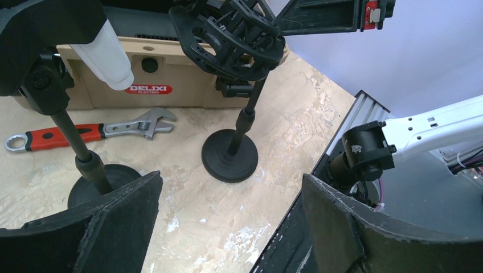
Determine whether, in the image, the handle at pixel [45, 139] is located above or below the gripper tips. above
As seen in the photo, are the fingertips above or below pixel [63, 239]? above
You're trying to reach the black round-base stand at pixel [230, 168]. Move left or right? left
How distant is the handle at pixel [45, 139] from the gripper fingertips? about 38.8cm
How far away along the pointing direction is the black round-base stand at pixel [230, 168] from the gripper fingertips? about 17.8cm
